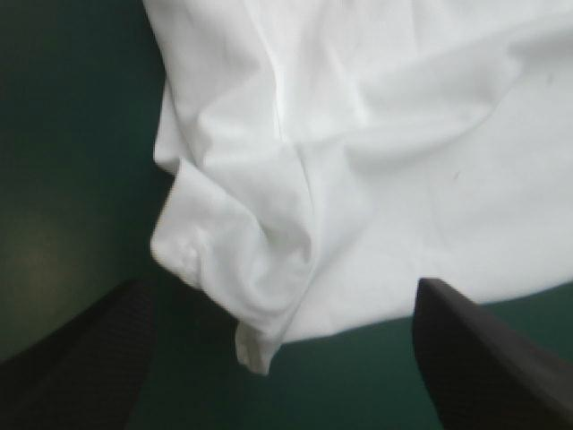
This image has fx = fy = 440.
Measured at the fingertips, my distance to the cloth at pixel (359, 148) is 0.124 meters.
